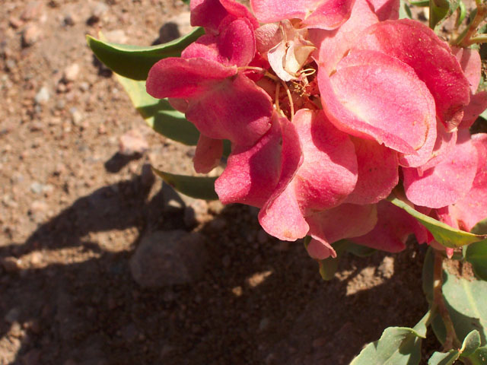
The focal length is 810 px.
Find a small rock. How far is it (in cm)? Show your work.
Location: (169, 258)
Edge pixels: (130, 269), (205, 249)
Apparent span = sqrt((205 - 130)^2 + (269 - 249)^2) = 78 px
True span ≈ 2.2 cm
Depth = focal length * true span / apparent span = 810 * 2.2 / 78 = 22.8 cm
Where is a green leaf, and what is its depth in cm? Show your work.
Location: (138, 54)
Edge pixels: (98, 58), (203, 33)
Apparent span = sqrt((203 - 98)^2 + (58 - 33)^2) = 108 px
True span ≈ 2.4 cm
Depth = focal length * true span / apparent span = 810 * 2.4 / 108 = 18.0 cm
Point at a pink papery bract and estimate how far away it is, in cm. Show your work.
Location: (312, 178)
Edge pixels: (281, 239), (336, 129)
Apparent span = sqrt((336 - 281)^2 + (239 - 129)^2) = 123 px
True span ≈ 2.2 cm
Depth = focal length * true span / apparent span = 810 * 2.2 / 123 = 14.5 cm
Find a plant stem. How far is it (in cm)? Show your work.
Location: (441, 304)
Edge pixels: (434, 250), (451, 348)
Apparent span = sqrt((451 - 434)^2 + (348 - 250)^2) = 99 px
True span ≈ 2.3 cm
Depth = focal length * true span / apparent span = 810 * 2.3 / 99 = 18.8 cm
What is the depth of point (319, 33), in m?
0.149
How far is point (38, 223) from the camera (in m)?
0.263
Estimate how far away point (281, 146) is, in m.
0.146
